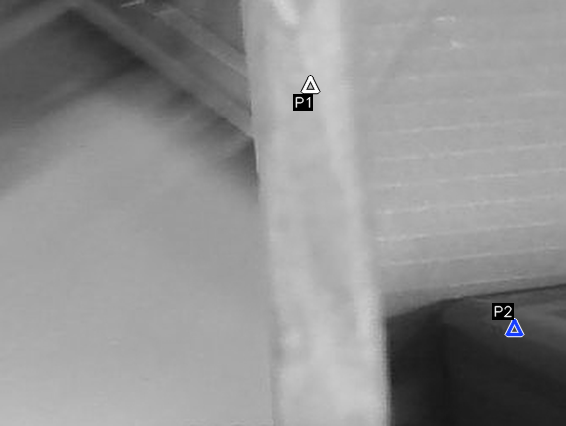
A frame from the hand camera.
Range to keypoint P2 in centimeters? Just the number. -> 19.2
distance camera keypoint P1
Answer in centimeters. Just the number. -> 7.7
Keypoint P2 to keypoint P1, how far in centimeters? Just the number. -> 13.1
